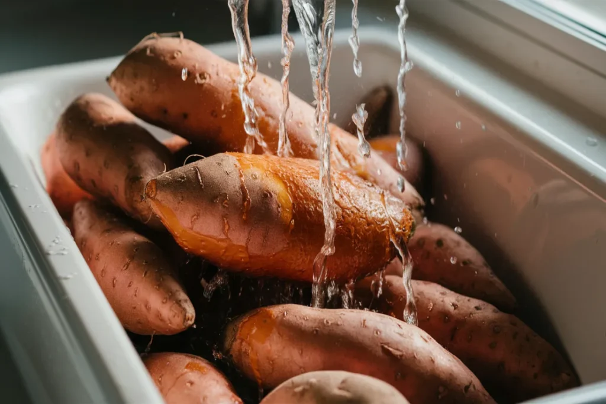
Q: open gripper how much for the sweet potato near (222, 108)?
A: It's about 4.8 cm across.
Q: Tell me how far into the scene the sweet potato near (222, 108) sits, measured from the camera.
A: It's 58.1 cm away.
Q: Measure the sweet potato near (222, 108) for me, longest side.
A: 18.5 cm, roughly.
